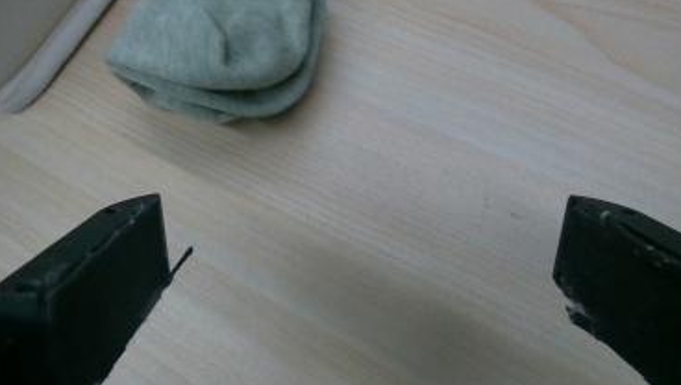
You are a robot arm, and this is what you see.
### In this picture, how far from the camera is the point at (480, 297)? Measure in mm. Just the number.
129

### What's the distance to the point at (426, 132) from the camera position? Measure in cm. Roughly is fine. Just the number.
15

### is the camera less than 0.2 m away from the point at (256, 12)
yes

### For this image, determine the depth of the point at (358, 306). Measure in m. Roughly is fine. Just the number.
0.13

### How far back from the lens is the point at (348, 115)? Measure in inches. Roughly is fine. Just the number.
6

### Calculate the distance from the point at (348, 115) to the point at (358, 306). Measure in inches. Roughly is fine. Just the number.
3

